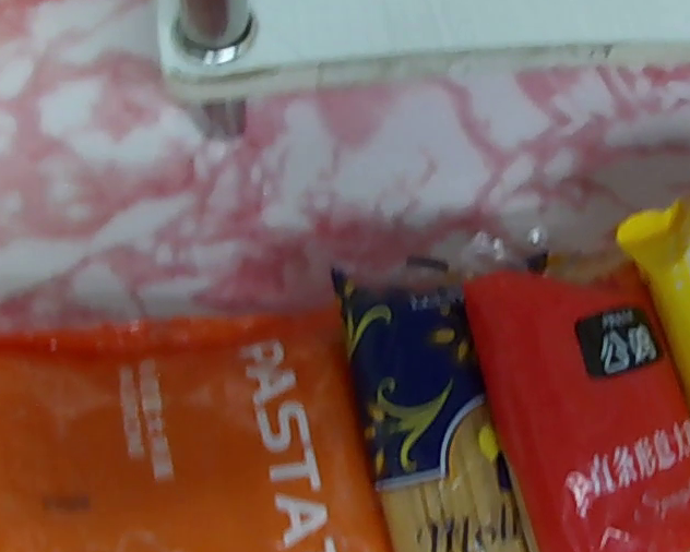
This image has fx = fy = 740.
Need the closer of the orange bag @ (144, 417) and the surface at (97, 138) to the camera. The orange bag @ (144, 417) is the nearer one.
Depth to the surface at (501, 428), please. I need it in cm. It's roughly 21.7 centimeters from the lens.
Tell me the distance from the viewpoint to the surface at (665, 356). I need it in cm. The camera is 23.6 centimeters from the surface at (665, 356).
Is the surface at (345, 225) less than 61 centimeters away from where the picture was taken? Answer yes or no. yes
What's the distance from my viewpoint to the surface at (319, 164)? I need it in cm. Around 30.7 centimeters.
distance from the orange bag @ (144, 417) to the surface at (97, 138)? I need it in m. My estimate is 0.134 meters.
